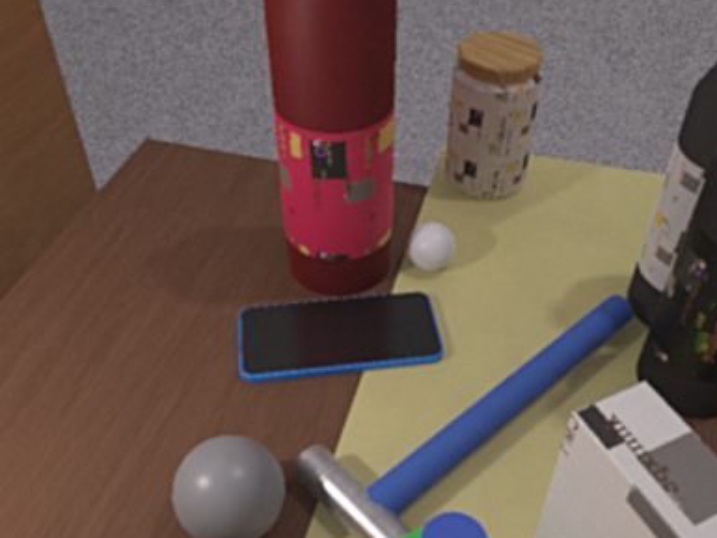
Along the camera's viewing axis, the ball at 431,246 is 63.7 cm out.
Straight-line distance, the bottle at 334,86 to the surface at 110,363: 26.7 cm.
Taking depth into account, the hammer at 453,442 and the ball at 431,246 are 18.8 cm apart.
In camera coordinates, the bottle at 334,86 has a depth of 51.4 cm.
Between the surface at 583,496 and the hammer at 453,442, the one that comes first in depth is the surface at 583,496.
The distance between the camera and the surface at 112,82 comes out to 220.7 cm.
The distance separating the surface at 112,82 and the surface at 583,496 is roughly 212.5 cm.
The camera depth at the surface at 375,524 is 45.8 cm.
